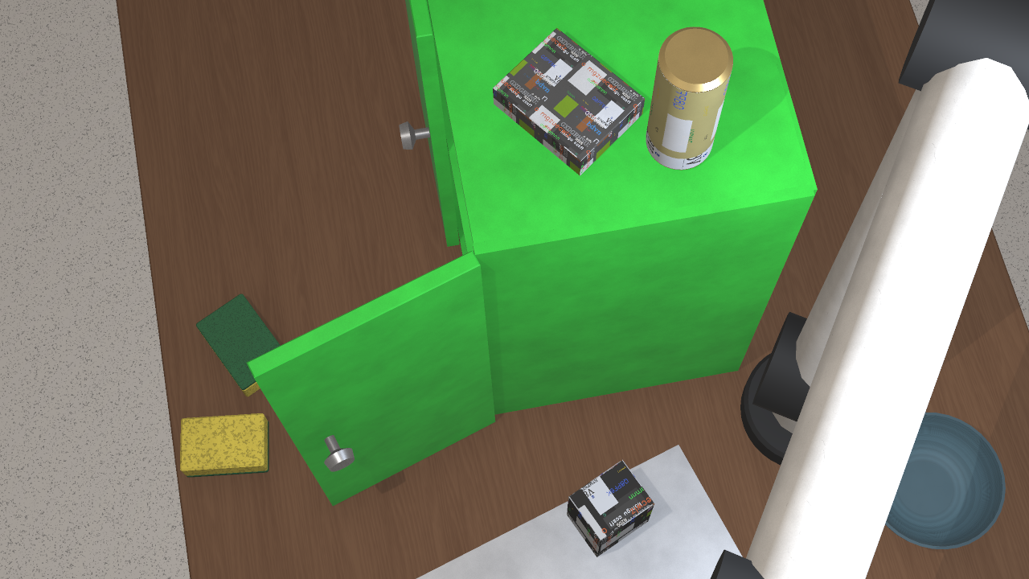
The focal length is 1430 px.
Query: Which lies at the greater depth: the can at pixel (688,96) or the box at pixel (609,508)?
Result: the box
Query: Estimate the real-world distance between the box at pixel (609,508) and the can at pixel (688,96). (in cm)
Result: approximately 52 cm
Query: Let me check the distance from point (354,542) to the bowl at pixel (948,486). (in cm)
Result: approximately 62 cm
